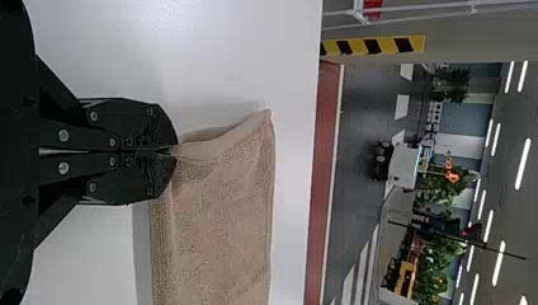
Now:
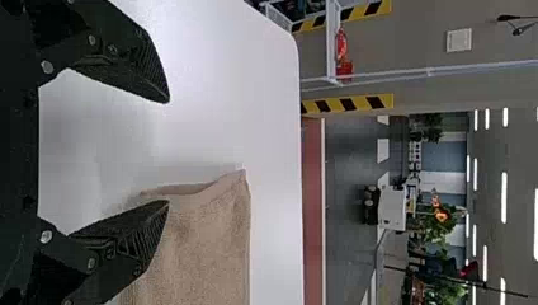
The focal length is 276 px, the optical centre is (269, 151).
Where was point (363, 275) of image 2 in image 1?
[366, 227]
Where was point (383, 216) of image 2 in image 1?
[394, 173]
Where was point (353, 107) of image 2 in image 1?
[378, 49]
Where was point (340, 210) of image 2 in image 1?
[351, 163]
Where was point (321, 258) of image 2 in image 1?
[327, 207]
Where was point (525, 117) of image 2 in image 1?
out of view
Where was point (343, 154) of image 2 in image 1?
[360, 107]
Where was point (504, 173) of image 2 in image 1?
[528, 140]
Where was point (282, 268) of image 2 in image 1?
[286, 193]
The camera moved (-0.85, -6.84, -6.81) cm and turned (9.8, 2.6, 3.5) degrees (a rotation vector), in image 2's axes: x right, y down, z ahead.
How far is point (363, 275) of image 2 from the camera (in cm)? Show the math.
In image 1: (366, 227)
Lens distortion: small
Corrected for the turn = (366, 227) rotated by (-9.8, -2.6, -3.5) degrees = (364, 273)
Shift in y = 273 - 275 = -2 px, too small to triangulate
Estimated depth: about 507.5 cm
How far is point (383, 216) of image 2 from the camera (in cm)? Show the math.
In image 1: (394, 173)
Lens distortion: small
Corrected for the turn = (394, 173) rotated by (-9.8, -2.6, -3.5) degrees = (385, 213)
Shift in y = 213 - 216 = -3 px, too small to triangulate
Estimated depth: about 468.8 cm
